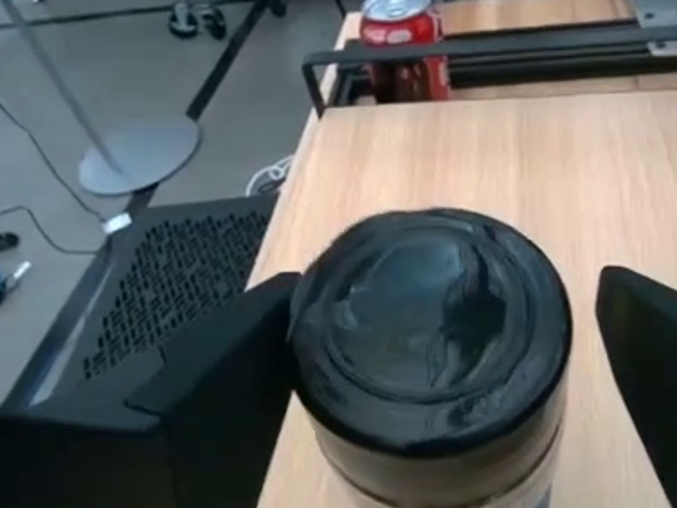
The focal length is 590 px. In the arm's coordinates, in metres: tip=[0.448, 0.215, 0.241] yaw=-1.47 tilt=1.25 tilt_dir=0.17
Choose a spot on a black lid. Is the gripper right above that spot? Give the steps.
Black lid: pixel (431, 330)
Where the gripper would land: (460, 297)
Error right in the image ≈ -0.003 m
Error up in the image ≈ -0.022 m
Image right, in the arm's axes = (cos(yaw), sin(yaw)) = (cos(-1.47), sin(-1.47)) = (0.101, -0.995)
Image up, in the arm's axes = (-sin(yaw), cos(yaw)) = (0.995, 0.101)
Move = error right * image right + error up * image up = -0.003 * (0.101, -0.995) + (-0.022) * (0.995, 0.101) = (-0.022, 0.001) m
Goal = tip + move = (0.448, 0.215) + (-0.022, 0.001) = (0.426, 0.216) m
Length of the move = sqrt((-0.022)^2 + 0.001^2) = 0.022 m
Lined up (within 0.02 m)? 0.022 >= 0.02, so no
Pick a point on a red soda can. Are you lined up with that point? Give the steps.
Red soda can: pixel (398, 15)
Where the gripper would land: (460, 297)
Error right in the image ≈ -0.034 m
Error up in the image ≈ 0.359 m
Image right, in the arm's axes = (cos(yaw), sin(yaw)) = (cos(-1.47), sin(-1.47)) = (0.101, -0.995)
Image up, in the arm's axes = (-sin(yaw), cos(yaw)) = (0.995, 0.101)
Move = error right * image right + error up * image up = -0.034 * (0.101, -0.995) + 0.359 * (0.995, 0.101) = (0.354, 0.070) m
Goal = tip + move = (0.448, 0.215) + (0.354, 0.070) = (0.802, 0.285) m
Length of the move = sqrt(0.354^2 + 0.070^2) = 0.361 m
Lined up (within 0.02 m)? 0.361 >= 0.02, so no
